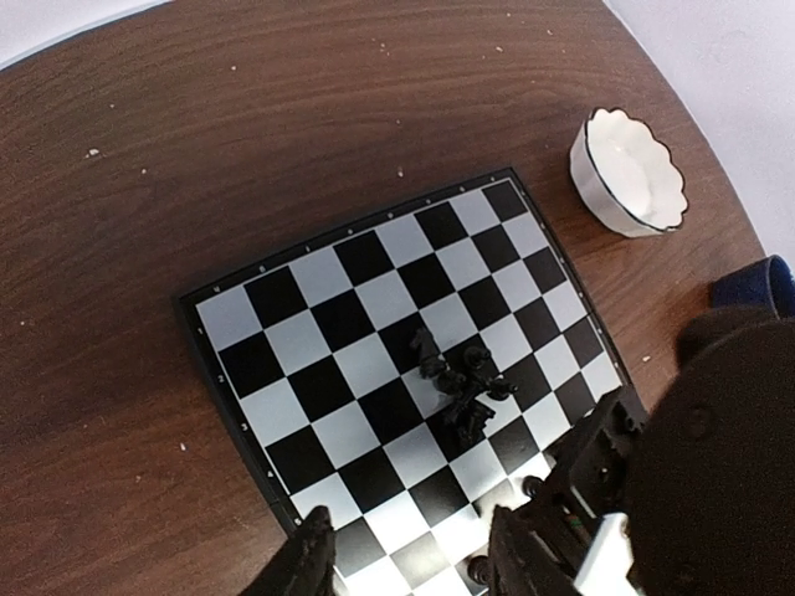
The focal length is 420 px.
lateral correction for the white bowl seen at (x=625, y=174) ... right by 22.4cm
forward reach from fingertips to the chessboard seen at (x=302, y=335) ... 15.7cm
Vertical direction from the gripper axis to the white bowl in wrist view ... up
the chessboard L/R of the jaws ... left
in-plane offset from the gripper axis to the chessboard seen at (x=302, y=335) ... left by 6.8cm, down by 3.0cm
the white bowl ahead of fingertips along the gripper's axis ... 35.1cm
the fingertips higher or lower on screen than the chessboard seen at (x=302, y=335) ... lower
